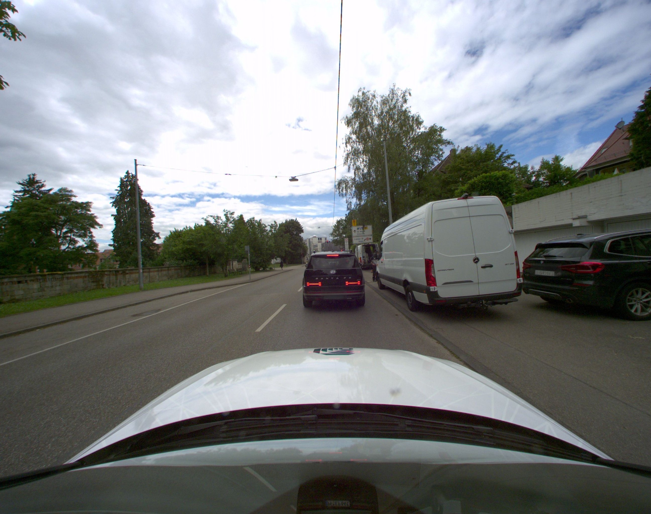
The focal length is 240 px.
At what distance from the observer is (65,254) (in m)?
37.6

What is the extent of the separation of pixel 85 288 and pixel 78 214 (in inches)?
1444

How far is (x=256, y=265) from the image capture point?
1332 inches

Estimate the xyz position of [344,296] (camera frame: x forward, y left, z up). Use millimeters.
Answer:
(6711, -409, -1109)

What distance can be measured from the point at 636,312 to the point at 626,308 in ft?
0.73

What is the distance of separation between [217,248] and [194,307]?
53.9 ft

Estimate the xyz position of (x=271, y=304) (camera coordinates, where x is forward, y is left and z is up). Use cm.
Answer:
(805, 195, -159)

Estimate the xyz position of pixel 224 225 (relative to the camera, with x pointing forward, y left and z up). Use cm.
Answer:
(2292, 992, 276)

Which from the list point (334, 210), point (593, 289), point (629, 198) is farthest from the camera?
point (334, 210)

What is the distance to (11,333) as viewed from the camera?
651 centimetres

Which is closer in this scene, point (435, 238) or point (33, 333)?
point (435, 238)

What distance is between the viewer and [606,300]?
14.8ft

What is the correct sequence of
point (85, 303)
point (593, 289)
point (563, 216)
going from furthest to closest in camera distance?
point (85, 303)
point (563, 216)
point (593, 289)

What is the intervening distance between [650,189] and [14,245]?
62.6 m

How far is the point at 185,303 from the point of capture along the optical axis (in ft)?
34.7

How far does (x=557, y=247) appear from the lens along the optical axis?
17.3 ft

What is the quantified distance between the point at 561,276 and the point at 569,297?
0.44 meters

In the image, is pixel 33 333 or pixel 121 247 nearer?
pixel 33 333

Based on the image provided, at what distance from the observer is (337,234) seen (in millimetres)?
64707

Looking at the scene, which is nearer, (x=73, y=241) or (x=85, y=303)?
(x=85, y=303)

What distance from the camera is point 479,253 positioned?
197 inches

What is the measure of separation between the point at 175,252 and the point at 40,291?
53.9 ft

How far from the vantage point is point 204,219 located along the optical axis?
22.7 meters
